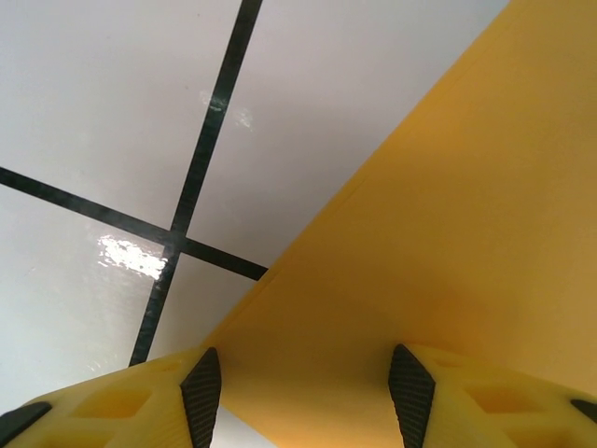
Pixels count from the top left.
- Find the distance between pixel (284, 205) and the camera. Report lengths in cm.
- It's roughly 8.3 cm from the lens.
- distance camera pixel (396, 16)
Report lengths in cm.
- Roughly 7.3 cm from the viewpoint.
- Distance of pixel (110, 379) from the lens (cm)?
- Looks like 7.2 cm.
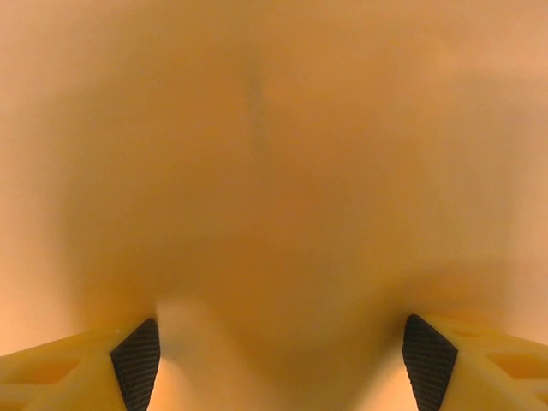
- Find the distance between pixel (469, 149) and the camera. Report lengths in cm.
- It's roughly 8.0 cm from the lens.
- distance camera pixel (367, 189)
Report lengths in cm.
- Roughly 8.3 cm from the viewpoint.
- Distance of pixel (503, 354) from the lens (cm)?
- Looks like 6.9 cm.
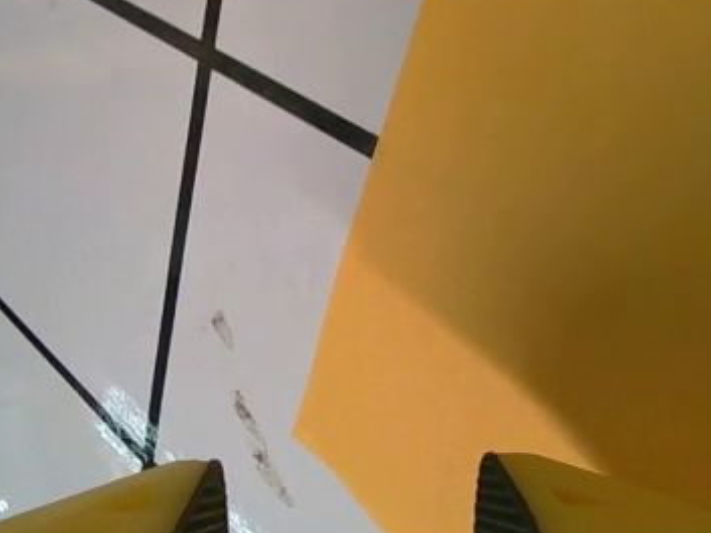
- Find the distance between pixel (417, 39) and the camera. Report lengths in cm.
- It's roughly 10.8 cm from the lens.
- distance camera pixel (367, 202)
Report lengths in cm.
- Roughly 12.3 cm from the viewpoint.
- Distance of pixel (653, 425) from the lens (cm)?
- Looks like 10.1 cm.
